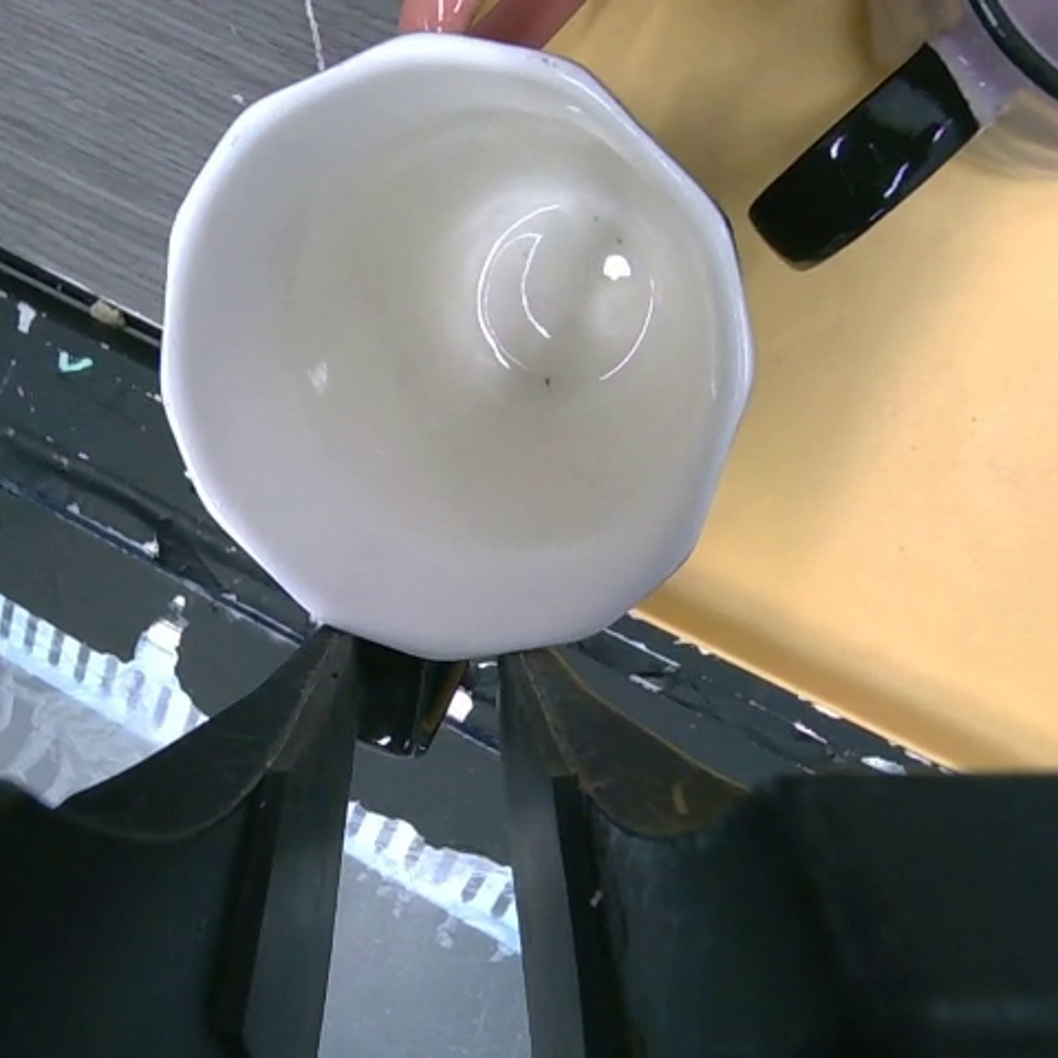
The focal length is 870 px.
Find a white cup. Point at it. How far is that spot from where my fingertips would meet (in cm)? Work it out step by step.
Where the fingertips would meet: pixel (427, 642), depth ≈ 14.9 cm
White cup: pixel (459, 336), depth ≈ 13.8 cm
Ahead = object depth - fingertip depth = 13.8 - 14.9 = -1.1 cm
Right of the fingertips ≈ 0.5 cm
Down from the fingertips ≈ -5.0 cm
Straight-line distance = √(ahead² + right² + down²) = √((-1.1)² + 0.5² + (-5.0)²) = 5.1 cm
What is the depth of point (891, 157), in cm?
12.6
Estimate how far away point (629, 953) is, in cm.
5.7
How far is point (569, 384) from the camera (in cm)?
13.4
